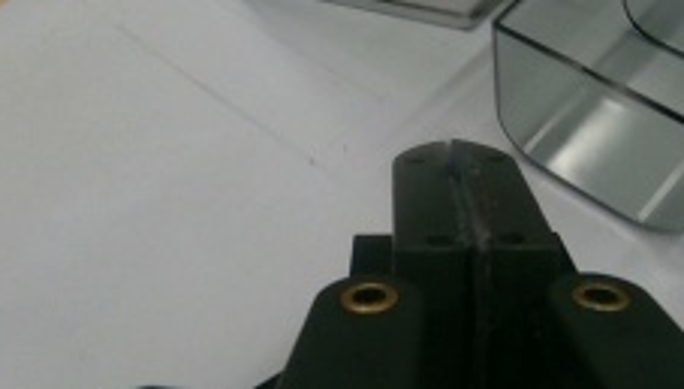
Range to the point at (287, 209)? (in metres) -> That's 0.188m.
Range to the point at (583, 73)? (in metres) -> That's 0.193m.
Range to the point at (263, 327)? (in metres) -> That's 0.169m.
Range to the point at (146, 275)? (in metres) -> That's 0.184m.
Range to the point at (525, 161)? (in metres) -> That's 0.182m.
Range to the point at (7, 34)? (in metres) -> That's 0.256m.
